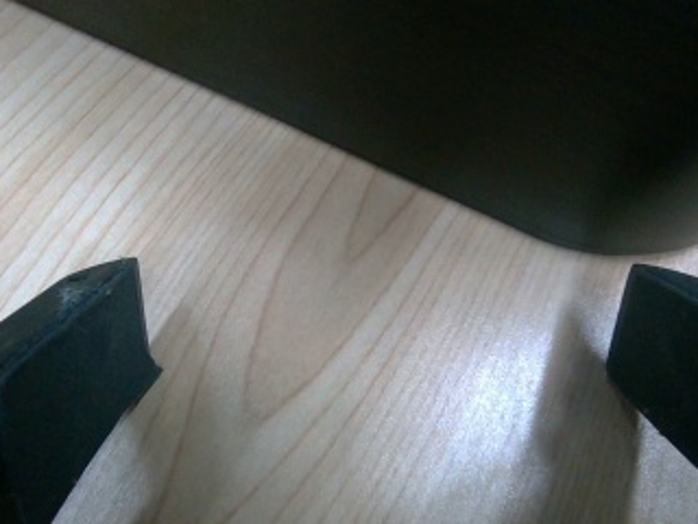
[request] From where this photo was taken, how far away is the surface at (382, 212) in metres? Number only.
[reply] 0.109
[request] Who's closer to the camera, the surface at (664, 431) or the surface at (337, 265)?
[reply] surface at (664, 431)
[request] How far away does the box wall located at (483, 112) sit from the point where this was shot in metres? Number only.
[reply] 0.085
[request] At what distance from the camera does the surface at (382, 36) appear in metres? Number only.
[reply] 0.082
